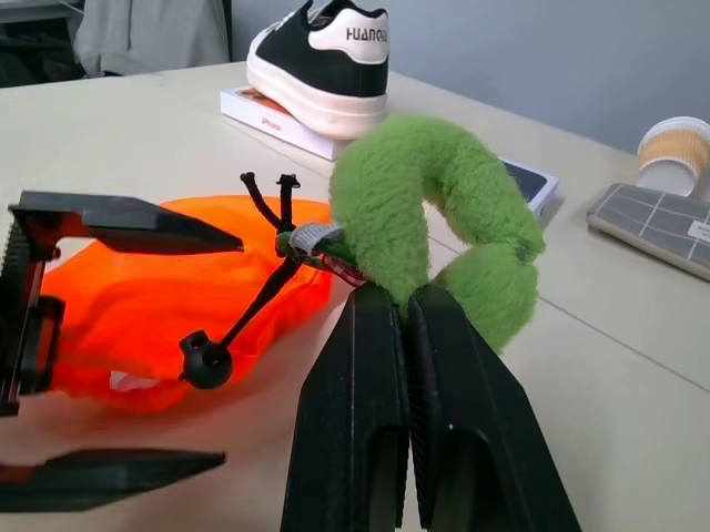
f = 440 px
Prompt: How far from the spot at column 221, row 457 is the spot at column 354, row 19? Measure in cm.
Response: 37.8cm

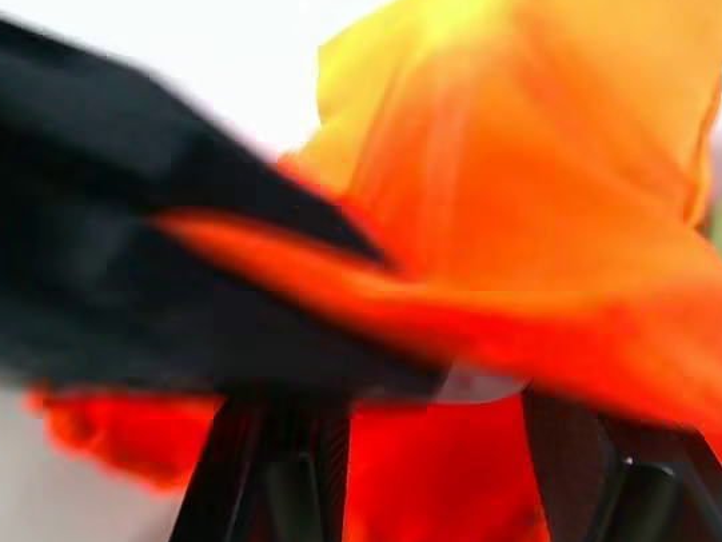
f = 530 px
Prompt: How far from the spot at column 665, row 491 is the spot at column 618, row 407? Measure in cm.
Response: 1.0cm

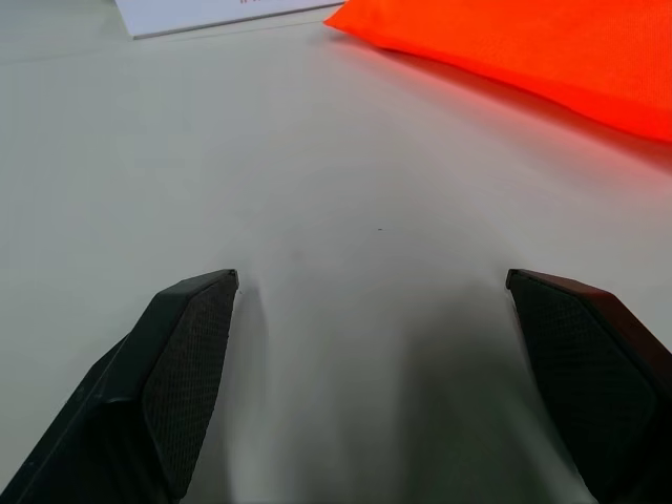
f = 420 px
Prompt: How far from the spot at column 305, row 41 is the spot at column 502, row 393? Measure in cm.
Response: 21.1cm

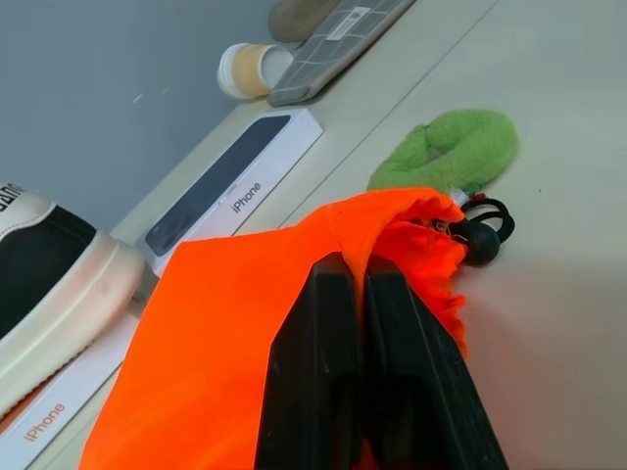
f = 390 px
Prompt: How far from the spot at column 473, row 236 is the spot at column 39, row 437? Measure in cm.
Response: 30.2cm

